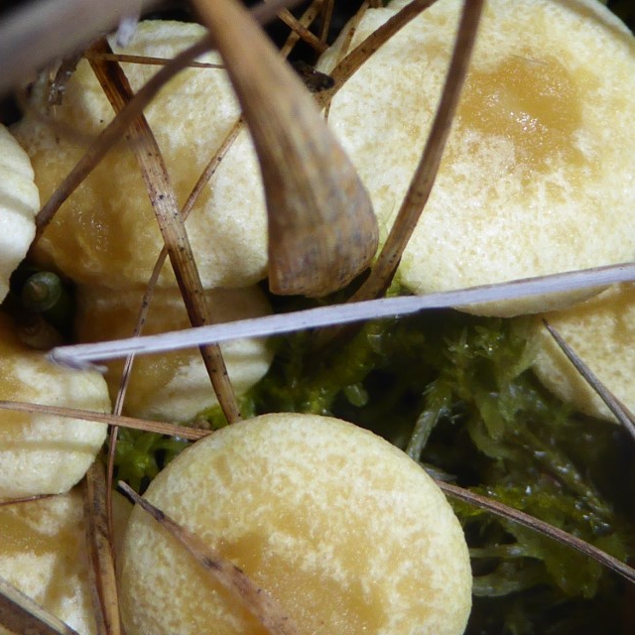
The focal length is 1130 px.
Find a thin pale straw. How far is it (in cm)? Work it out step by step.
Pixel: (342, 314)
Edges: (53, 357), (632, 270)
Size in pixels = sqrt((632 - 53)**2 + (357 - 270)**2) = 585 px
True size ~ 5.1 cm
Depth = focal length * true size / size in pixels = 1130 * 5.1 / 585 = 9.9 cm
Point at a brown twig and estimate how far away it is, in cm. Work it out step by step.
Pixel: (168, 226)
Edges: (102, 42), (236, 420)
Size in pixels = sqrt((236 - 102)**2 + (420 - 42)**2) = 401 px
True size ~ 3.9 cm
Depth = focal length * true size / size in pixels = 1130 * 3.9 / 401 = 11.0 cm
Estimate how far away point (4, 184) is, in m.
0.111
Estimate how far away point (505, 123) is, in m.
0.112
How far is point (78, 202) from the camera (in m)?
0.116
